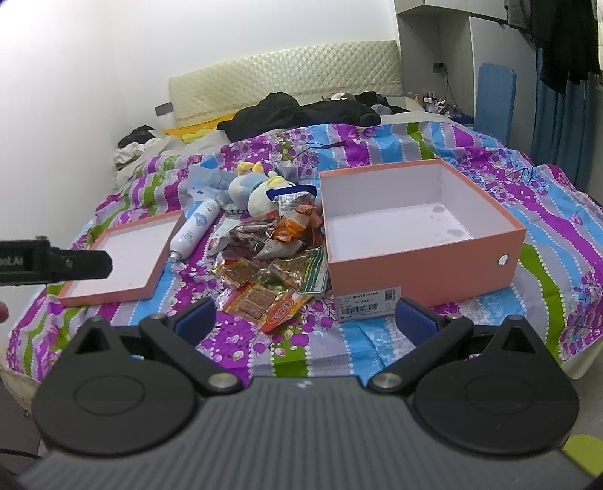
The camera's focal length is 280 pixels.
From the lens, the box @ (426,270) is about 35.4 cm away.
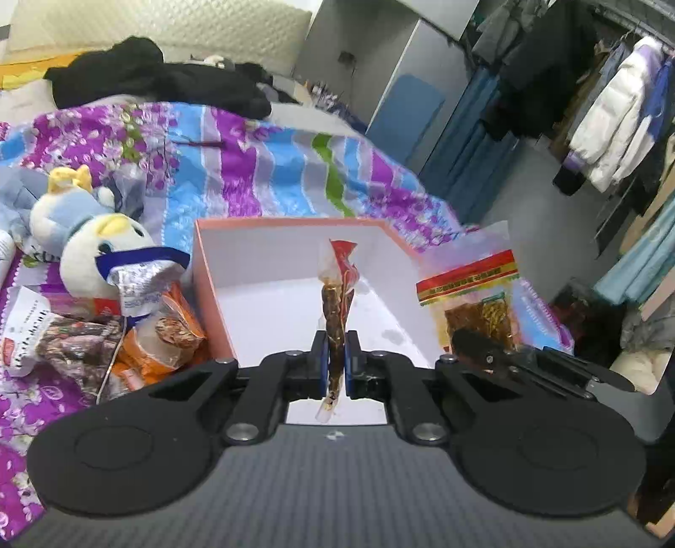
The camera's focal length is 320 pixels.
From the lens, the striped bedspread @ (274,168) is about 65.9 cm away.
